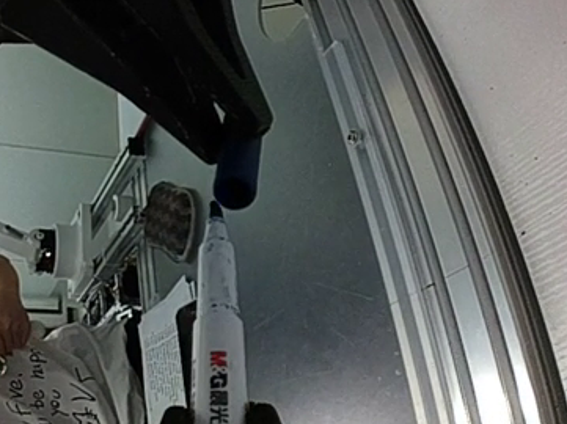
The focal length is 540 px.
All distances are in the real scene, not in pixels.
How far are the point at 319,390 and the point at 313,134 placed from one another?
0.683 ft

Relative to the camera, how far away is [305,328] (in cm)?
43.7

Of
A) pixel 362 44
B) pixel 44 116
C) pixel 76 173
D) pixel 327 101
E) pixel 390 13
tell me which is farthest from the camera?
pixel 76 173

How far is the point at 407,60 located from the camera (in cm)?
35.5

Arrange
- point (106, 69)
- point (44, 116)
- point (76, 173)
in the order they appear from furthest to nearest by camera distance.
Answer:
1. point (76, 173)
2. point (44, 116)
3. point (106, 69)

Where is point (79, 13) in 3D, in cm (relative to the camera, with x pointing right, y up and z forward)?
(-5.4, 5.3, 13.1)

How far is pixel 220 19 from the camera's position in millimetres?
158

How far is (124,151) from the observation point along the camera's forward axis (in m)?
0.837

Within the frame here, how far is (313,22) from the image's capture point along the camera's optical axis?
1.467ft

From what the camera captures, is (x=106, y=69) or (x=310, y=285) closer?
(x=106, y=69)

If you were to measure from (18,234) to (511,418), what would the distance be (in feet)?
2.933

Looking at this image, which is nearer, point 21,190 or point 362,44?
point 362,44

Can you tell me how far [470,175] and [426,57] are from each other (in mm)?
91

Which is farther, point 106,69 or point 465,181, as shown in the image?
point 465,181

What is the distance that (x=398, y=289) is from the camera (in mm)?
352

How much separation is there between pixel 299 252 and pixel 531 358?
226 mm

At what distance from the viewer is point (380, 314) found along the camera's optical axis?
0.363 m

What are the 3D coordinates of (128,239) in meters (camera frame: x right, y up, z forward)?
(-0.244, -0.046, 0.831)

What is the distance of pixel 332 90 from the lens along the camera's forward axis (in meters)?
0.421

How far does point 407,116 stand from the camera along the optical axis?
0.355 meters

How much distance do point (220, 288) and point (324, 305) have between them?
31.5 centimetres

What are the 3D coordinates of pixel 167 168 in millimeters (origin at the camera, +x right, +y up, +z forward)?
(-160, 59, 732)

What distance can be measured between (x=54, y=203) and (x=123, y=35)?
7.294ft
